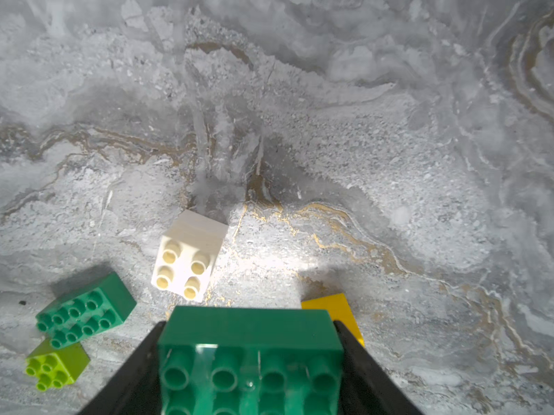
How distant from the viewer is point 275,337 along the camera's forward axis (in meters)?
0.075

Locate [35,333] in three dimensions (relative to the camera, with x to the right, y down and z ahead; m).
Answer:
(-0.210, 0.103, 0.181)

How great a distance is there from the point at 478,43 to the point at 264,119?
0.117m

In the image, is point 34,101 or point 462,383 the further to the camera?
point 462,383

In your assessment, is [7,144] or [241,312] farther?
[7,144]

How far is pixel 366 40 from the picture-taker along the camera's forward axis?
0.425ft

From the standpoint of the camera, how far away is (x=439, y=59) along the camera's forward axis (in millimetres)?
134

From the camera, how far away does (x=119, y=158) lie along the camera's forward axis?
0.466 ft

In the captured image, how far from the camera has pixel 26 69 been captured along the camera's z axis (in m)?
0.123

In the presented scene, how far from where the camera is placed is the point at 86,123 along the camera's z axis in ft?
0.441

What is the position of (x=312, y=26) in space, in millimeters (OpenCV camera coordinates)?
(18, -91, 126)

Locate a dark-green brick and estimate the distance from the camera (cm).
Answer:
(249, 337), 7.3 cm

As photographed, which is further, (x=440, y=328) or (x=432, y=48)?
(x=440, y=328)

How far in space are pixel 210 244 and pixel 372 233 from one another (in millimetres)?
106

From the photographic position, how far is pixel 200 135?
0.140m

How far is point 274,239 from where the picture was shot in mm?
163

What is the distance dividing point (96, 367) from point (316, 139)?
0.846 feet

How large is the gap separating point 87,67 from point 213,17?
0.265 ft
